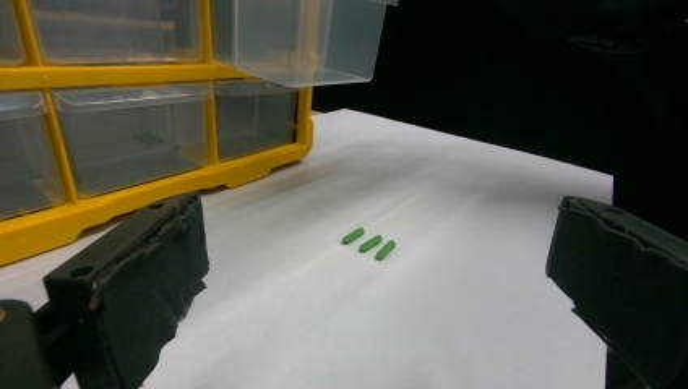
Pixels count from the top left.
What's the camera's distance to point (250, 352)? Roughly is fine. Answer: approx. 0.19 m
How far is point (202, 172) to point (227, 289)? Roughly is fine. Answer: approx. 0.14 m
What's the depth to point (51, 183)? Roughly is fine. Answer: approx. 0.24 m
Find the distance between point (477, 232) and the camera. Roughly is fine. Answer: approx. 0.33 m
